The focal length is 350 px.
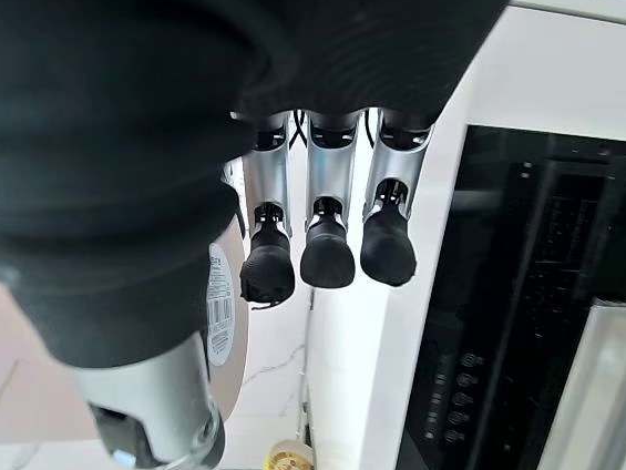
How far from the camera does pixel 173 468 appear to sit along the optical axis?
76mm

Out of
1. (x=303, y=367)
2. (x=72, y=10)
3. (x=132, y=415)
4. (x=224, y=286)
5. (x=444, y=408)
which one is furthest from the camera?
(x=303, y=367)

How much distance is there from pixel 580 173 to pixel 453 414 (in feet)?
0.910

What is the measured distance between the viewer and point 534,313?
1.152 ft

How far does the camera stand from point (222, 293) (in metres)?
0.123

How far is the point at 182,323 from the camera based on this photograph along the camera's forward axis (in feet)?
0.193

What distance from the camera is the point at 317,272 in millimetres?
121

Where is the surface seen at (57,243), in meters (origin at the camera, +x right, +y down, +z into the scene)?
(-0.034, 0.001, 0.044)

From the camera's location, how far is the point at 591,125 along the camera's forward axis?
1.046ft

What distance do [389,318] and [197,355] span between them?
0.317m

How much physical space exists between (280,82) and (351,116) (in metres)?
0.059

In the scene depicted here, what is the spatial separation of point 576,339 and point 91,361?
0.413 metres

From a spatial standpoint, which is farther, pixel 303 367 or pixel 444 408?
pixel 303 367

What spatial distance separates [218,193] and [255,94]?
2.3cm

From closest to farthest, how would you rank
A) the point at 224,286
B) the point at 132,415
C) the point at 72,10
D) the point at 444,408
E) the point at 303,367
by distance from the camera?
1. the point at 72,10
2. the point at 132,415
3. the point at 224,286
4. the point at 444,408
5. the point at 303,367

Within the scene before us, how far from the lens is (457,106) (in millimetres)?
307

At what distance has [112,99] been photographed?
0.041 meters

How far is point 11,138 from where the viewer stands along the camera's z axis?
0.126ft

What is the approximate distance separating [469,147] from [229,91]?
0.306m

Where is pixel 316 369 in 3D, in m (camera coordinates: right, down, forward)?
(0.006, 0.268, 0.677)

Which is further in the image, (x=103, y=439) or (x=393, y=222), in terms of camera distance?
(x=393, y=222)

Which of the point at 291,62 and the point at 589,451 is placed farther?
the point at 589,451

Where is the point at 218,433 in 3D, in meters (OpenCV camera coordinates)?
(-0.024, 0.052, 0.086)
